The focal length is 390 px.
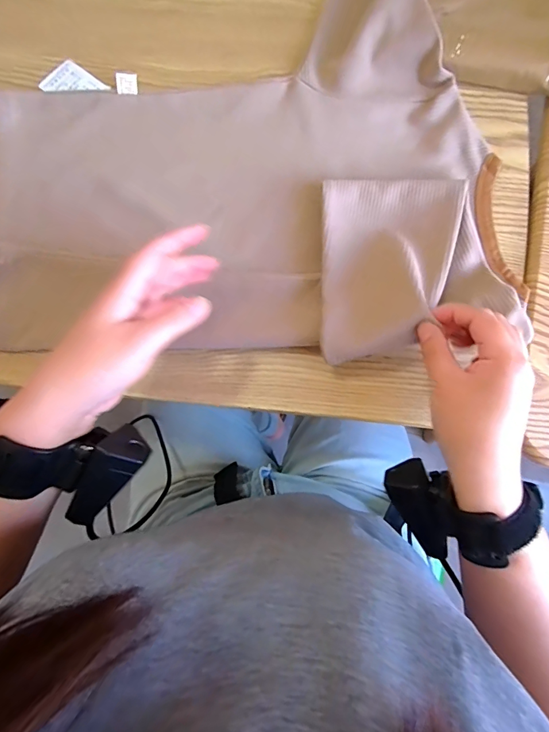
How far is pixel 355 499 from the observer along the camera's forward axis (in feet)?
1.594

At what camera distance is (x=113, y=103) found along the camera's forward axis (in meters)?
0.408

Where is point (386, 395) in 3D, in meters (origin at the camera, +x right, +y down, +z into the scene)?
(0.100, 0.024, 0.342)

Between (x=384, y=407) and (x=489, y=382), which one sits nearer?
(x=489, y=382)

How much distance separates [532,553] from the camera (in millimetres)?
260

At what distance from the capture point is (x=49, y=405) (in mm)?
248

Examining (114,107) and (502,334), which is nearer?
(502,334)

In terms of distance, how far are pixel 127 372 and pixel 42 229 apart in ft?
0.778

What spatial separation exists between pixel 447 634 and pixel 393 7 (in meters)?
0.510

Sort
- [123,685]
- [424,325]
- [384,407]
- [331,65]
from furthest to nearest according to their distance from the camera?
[331,65] > [384,407] > [424,325] > [123,685]

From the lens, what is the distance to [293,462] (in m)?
0.566

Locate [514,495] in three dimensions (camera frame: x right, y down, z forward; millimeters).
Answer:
(150, 80, 240)

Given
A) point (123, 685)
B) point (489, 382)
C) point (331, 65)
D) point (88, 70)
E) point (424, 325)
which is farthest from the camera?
point (88, 70)

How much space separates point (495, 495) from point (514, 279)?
0.206m

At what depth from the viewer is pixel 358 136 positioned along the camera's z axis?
38.0cm

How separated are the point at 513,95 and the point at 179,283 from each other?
0.391 metres

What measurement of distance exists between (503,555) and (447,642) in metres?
0.081

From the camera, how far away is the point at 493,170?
35.0 cm

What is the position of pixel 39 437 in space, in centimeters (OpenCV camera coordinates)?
(-13.7, 4.0, 25.1)

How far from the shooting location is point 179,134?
395 mm

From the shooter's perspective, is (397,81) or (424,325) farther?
(397,81)

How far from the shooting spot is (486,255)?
0.343 meters

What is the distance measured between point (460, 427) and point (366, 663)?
0.137 m
